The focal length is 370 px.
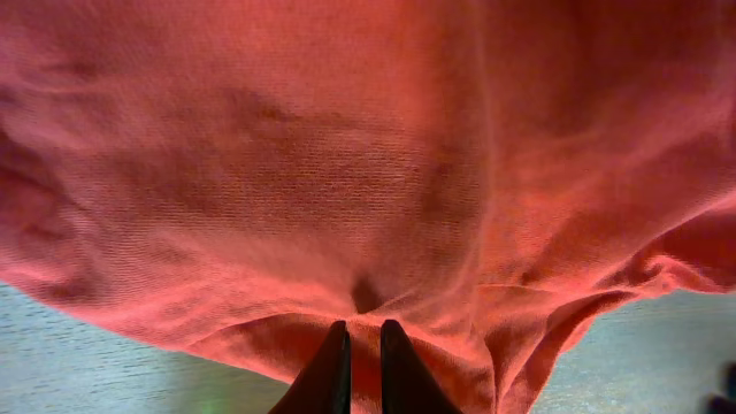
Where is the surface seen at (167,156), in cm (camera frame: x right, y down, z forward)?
(-5.2, -1.3, 9.5)

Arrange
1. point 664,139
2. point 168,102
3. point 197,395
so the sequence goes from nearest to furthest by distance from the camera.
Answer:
point 168,102
point 664,139
point 197,395

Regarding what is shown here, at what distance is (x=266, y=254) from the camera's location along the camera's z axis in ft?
0.36

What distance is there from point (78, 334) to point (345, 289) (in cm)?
10.0

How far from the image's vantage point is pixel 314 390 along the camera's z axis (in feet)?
0.20

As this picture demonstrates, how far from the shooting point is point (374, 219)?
112mm

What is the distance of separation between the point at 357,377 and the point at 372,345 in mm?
11

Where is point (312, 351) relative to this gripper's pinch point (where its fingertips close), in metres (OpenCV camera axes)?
(-0.018, 0.015, 0.030)

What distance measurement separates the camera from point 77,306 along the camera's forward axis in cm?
10.6

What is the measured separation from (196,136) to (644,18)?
0.12 metres

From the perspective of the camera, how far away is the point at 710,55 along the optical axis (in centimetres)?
10.3

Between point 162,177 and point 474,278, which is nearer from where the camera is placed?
point 162,177

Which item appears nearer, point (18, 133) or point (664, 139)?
point (18, 133)

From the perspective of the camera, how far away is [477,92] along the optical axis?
3.94 inches

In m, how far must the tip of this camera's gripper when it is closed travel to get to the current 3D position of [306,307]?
0.03

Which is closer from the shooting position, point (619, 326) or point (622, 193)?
point (622, 193)

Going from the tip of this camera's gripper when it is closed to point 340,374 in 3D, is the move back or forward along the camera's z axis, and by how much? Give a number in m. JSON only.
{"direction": "back", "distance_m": 0.025}

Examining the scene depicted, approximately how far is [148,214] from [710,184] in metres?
0.17

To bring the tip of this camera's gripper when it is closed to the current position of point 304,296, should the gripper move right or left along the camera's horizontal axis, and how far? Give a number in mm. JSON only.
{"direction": "left", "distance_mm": 19}

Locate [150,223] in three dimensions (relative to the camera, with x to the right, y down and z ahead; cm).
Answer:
(-5.8, 0.4, 9.9)

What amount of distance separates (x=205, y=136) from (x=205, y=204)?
18 mm

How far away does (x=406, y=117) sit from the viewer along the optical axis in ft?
0.33

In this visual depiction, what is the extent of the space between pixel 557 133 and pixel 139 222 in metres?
0.12

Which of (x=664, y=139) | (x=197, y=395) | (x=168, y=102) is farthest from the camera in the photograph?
(x=197, y=395)

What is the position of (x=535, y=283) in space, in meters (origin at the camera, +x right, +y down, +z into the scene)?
(0.062, 0.028, 0.139)

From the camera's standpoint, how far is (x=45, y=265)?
101mm

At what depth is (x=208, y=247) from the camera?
4.15 inches
